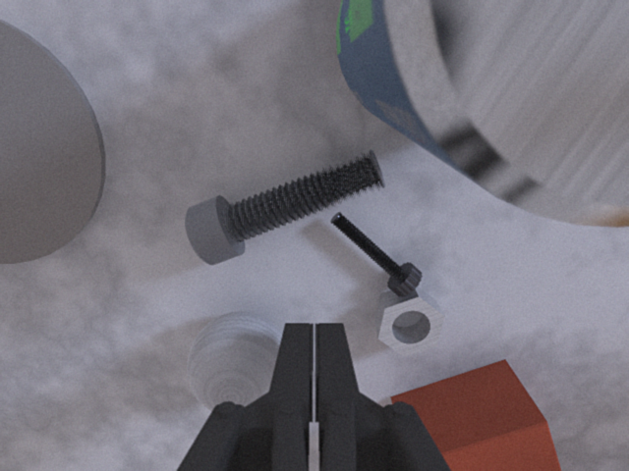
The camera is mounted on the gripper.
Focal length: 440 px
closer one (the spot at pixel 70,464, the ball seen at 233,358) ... ball seen at 233,358
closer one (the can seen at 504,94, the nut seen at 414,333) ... can
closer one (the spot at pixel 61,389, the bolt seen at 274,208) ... bolt seen at 274,208
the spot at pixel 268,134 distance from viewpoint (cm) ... 17.1
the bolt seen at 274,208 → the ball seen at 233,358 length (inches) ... 2.3
